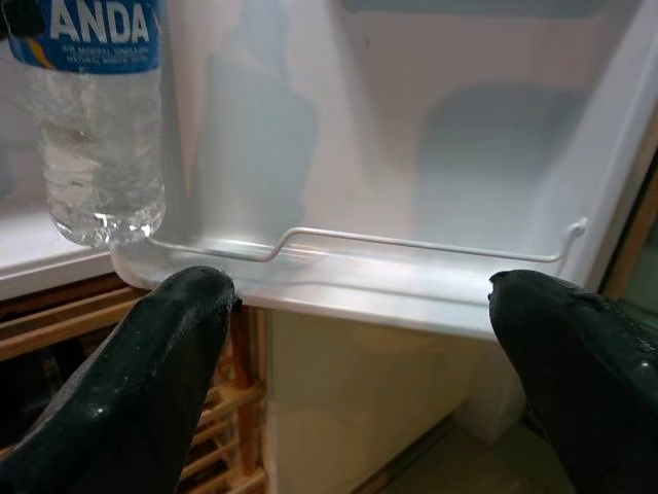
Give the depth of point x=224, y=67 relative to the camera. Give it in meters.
0.254 m.
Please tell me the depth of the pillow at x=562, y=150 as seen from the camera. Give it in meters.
Not in view.
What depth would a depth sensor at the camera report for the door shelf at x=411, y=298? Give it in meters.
0.249 m.
